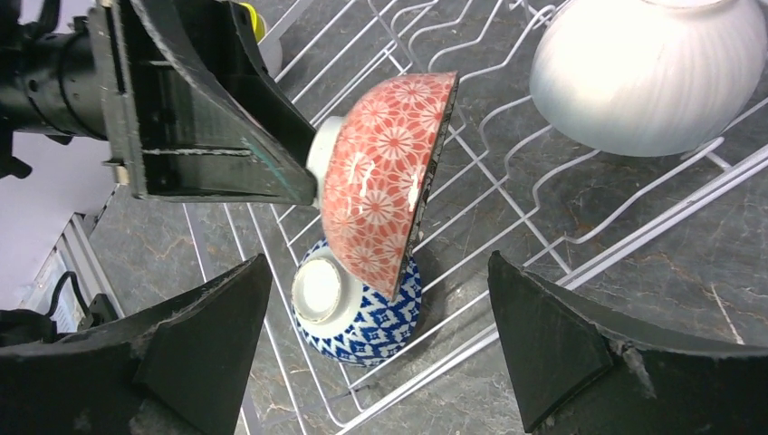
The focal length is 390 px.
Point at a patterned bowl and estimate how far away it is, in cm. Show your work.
Pixel: (356, 323)
Edge pixels: (291, 291), (417, 319)
Span in pixels = √((417 - 291)² + (319 - 291)²) = 129 px
Physical span ≈ 9.8 cm
Distance from the camera = focal length × physical span / span in pixels = 390 × 9.8 / 129 = 29.6 cm
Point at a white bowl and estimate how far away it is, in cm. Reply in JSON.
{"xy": [647, 72], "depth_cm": 18.7}
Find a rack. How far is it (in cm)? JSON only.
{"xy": [393, 31], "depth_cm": 40.9}
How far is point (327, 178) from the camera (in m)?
0.168
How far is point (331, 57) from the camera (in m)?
0.458
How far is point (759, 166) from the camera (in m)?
0.217
